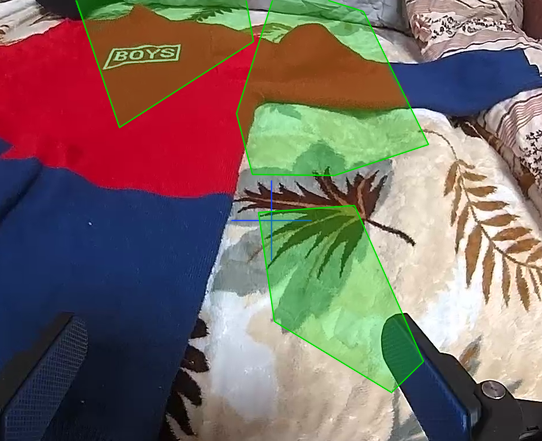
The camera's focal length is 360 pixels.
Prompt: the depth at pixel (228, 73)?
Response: approximately 33.4 cm

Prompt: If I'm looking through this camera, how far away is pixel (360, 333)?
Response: approximately 19.8 cm

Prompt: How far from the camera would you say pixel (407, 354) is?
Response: approximately 9.4 cm

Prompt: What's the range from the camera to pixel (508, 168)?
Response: approximately 31.6 cm

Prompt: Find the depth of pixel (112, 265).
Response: approximately 18.7 cm

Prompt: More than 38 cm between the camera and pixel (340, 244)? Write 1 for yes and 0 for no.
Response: 0

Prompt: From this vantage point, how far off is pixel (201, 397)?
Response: approximately 17.3 cm

